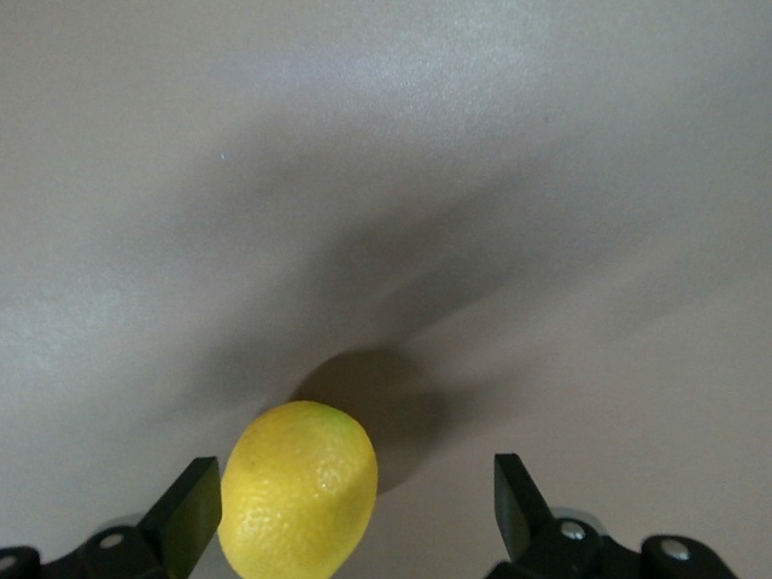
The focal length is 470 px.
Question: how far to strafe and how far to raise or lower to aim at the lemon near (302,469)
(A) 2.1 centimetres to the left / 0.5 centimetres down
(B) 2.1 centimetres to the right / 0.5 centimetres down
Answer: A

